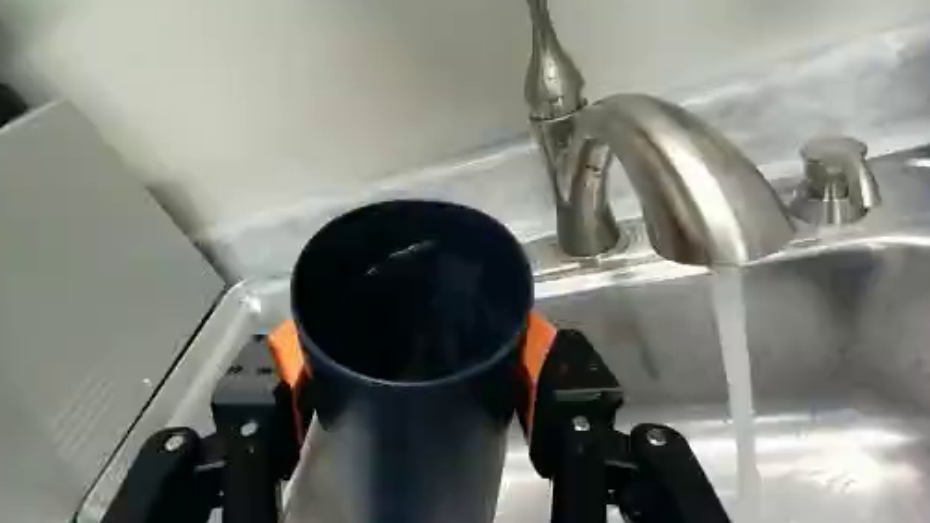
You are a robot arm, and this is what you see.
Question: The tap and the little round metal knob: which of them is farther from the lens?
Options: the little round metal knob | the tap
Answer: the little round metal knob

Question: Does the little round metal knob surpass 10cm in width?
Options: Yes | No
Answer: No

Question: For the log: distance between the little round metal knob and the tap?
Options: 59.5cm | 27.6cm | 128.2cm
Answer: 27.6cm

